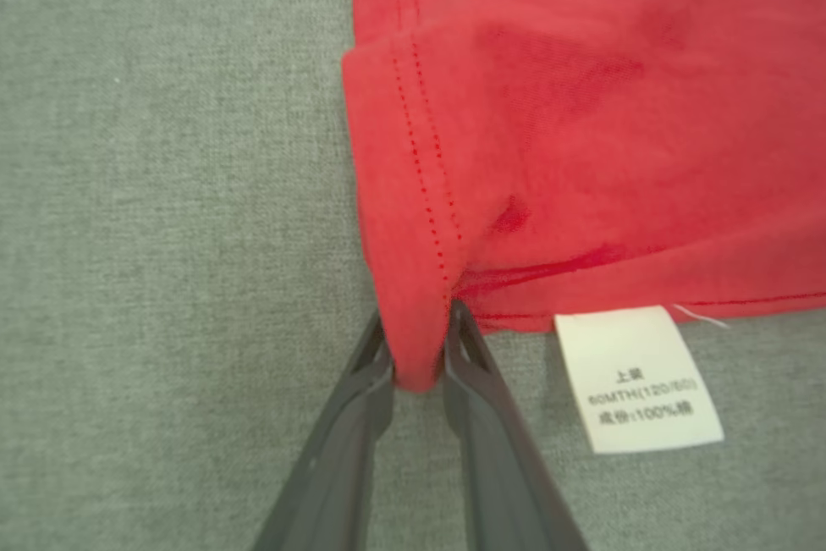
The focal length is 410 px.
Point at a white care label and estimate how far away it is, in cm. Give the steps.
Location: (641, 378)
Edges: (617, 311), (659, 449)
Size in pixels = √((659 - 617)² + (449 - 311)²) = 144 px
Real size ≈ 3.1 cm
Depth = focal length · real size / size in pixels = 410 · 3.1 / 144 = 8.8 cm
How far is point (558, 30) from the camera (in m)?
0.099
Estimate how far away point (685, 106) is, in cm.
10.9
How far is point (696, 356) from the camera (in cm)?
10.0
